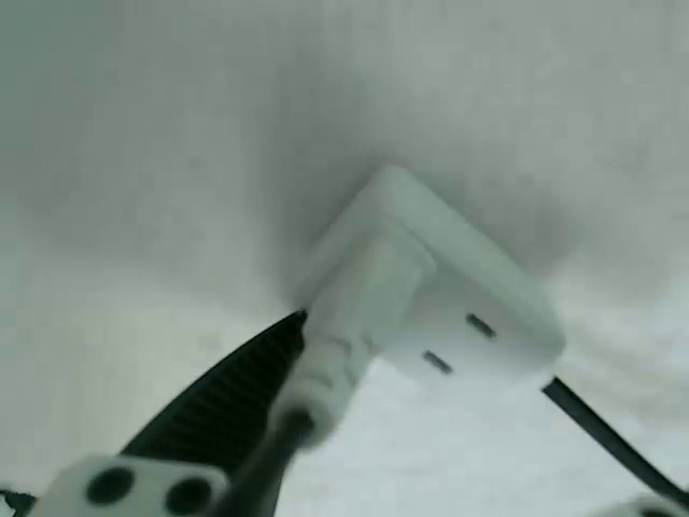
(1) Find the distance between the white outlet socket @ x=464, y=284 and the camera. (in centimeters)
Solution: Somewhere near 9.8 cm.
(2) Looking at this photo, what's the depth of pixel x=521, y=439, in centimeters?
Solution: It's roughly 13.9 cm from the lens.
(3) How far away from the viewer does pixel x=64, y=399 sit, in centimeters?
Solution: Approximately 14.1 cm.
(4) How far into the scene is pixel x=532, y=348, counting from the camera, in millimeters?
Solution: I'd estimate 103 mm.
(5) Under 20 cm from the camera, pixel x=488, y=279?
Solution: Yes.
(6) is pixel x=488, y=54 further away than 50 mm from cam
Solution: Yes.
